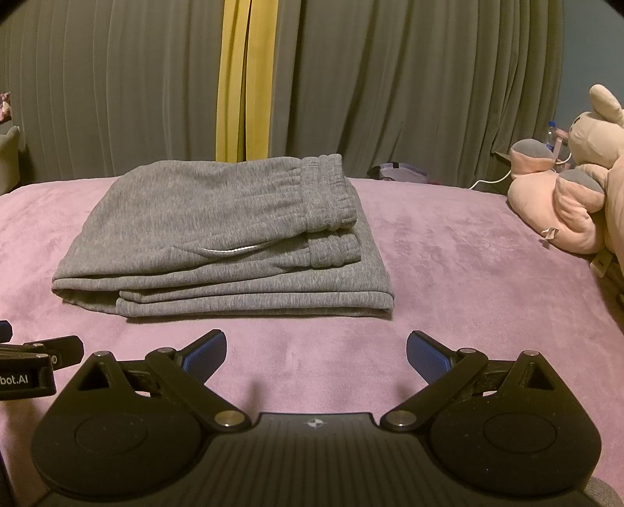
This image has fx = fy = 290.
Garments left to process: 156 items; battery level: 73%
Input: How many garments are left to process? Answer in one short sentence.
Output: There are 156 items left to process.
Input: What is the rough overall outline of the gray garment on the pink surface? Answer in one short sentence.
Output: It is roughly a trapezoid, wider at the bottom than at the top.
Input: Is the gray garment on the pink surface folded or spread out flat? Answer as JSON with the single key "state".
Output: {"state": "folded"}
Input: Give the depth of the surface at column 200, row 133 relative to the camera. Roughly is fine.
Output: roughly 114cm
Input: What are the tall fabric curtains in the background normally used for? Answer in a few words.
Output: Blocking light or giving privacy
